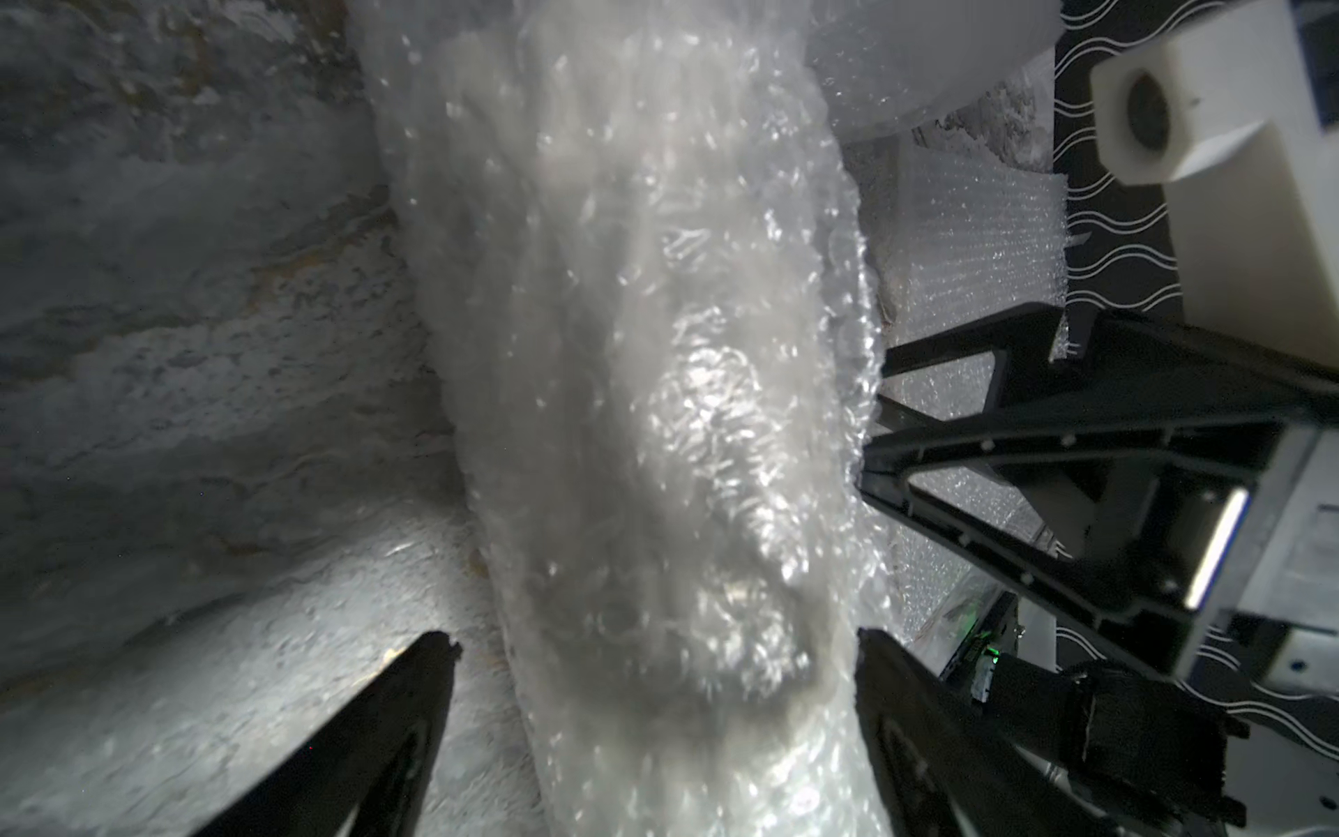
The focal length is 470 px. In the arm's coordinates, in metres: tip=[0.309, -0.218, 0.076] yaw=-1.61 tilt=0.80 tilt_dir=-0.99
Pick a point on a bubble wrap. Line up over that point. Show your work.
Bubble wrap: pixel (625, 193)
Where the gripper would land: (662, 667)
Offset right in the picture ≈ -0.015 m
Offset up in the picture ≈ 0.082 m
Picture right, in the arm's axes = (cos(yaw), sin(yaw)) = (cos(-1.61), sin(-1.61)) = (-0.039, -0.999)
Picture up, in the arm's axes = (-sin(yaw), cos(yaw)) = (0.999, -0.039)
Move = offset right × picture right + offset up × picture up = -0.015 × (-0.039, -0.999) + 0.082 × (0.999, -0.039) = (0.083, 0.012) m
New position = tip + move = (0.309, -0.218) + (0.083, 0.012) = (0.392, -0.206) m
Distance to move = √(0.083² + 0.012²) = 0.084 m
Lined up to begin with (within 0.02 m)? 0.084 ≥ 0.02, so no
